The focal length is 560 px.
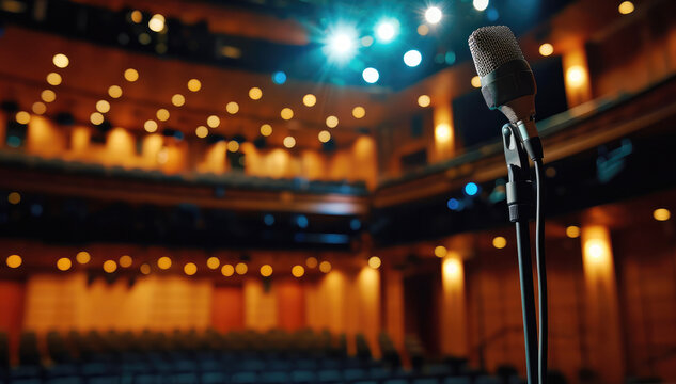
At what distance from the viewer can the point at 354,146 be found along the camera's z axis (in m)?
16.6

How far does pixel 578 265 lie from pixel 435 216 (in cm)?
300

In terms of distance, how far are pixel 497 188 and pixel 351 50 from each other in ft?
16.8

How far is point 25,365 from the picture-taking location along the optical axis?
9.98 m

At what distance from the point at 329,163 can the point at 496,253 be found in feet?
21.6

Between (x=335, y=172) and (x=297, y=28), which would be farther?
(x=335, y=172)

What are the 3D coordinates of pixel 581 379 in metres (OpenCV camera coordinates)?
(4.35, 3.35, 9.95)

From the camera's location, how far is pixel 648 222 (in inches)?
380

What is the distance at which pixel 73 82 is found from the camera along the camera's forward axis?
12.5m

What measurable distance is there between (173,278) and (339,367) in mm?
6801

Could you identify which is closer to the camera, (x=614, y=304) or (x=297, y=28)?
(x=614, y=304)

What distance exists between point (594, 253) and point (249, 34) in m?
8.68

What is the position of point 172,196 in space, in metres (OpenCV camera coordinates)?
(-3.75, 0.11, 12.59)

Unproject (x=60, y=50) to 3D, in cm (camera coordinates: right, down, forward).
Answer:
(-556, -283, 1114)

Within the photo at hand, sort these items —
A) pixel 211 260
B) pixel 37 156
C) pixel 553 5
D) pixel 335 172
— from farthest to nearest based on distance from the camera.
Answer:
pixel 335 172 > pixel 211 260 > pixel 37 156 > pixel 553 5

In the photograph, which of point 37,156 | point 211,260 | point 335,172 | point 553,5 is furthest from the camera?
point 335,172

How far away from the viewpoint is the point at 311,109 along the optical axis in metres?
14.3

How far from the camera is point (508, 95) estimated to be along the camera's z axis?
4.26 ft

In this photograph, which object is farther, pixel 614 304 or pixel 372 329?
pixel 372 329

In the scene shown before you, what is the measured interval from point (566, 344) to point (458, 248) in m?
2.85

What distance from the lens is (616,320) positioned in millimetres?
9609

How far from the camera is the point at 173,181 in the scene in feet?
41.3

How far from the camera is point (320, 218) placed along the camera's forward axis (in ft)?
48.0
